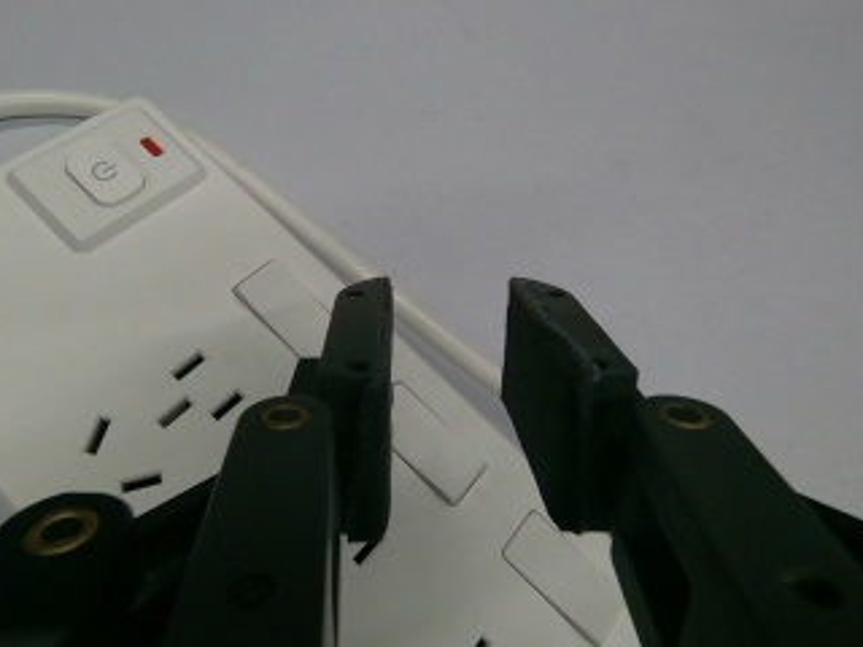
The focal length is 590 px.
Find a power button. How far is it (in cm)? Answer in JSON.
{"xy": [109, 179], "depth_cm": 14.5}
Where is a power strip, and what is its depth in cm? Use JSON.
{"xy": [87, 303], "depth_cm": 13.4}
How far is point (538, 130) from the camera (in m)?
0.23
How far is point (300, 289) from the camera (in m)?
0.15
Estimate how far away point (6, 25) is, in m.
0.19
